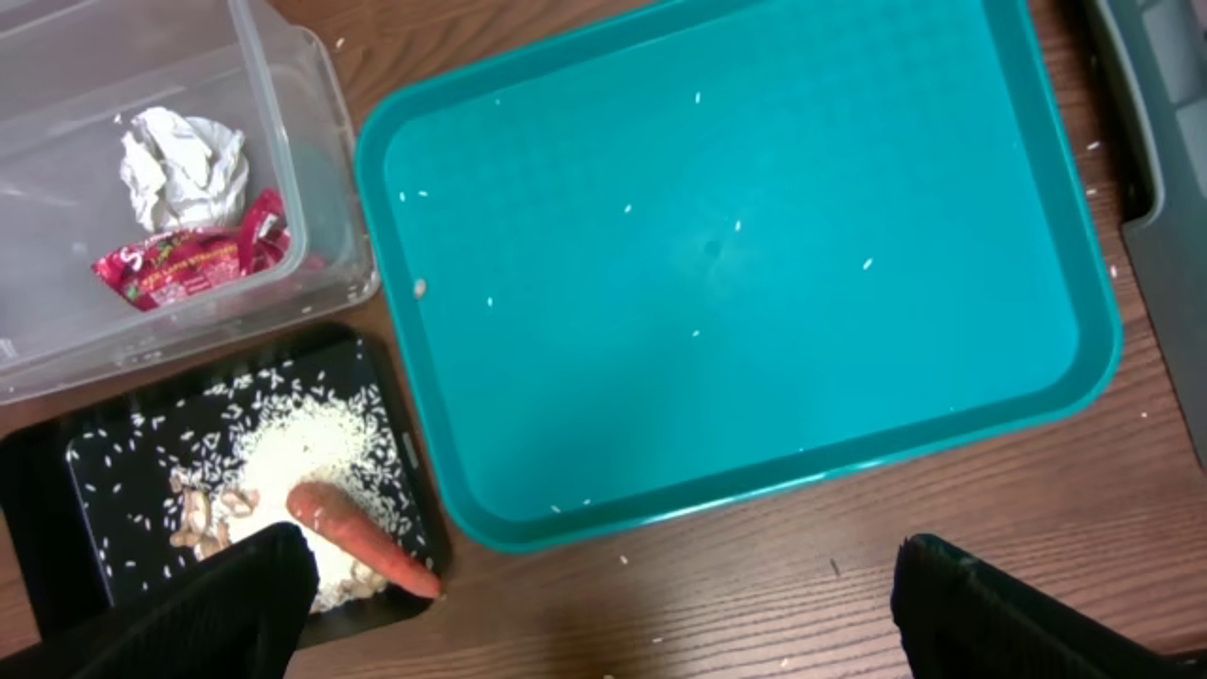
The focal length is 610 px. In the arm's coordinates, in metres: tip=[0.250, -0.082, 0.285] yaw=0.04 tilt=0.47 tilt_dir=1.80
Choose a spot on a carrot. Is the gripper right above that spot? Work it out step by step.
Carrot: at (321, 506)
Going straight down, the gripper lands at: (649, 399)
Gap right in the image ≈ -0.202 m
Gap up in the image ≈ -0.068 m
Image right, in the arm's axes = (cos(yaw), sin(yaw)) = (cos(0.04), sin(0.04)) = (0.999, 0.040)
Image up, in the arm's axes = (-sin(yaw), cos(yaw)) = (-0.040, 0.999)
Move = gap right × image right + gap up × image up = -0.202 × (0.999, 0.040) + (-0.068) × (-0.040, 0.999) = (-0.199, -0.076) m
New position = tip + move = (0.250, -0.082) + (-0.199, -0.076) = (0.051, -0.158) m
Distance to move = √((-0.199)² + (-0.076)²) = 0.213 m
Lined up (within 0.02 m)? 0.213 ≥ 0.02, so no
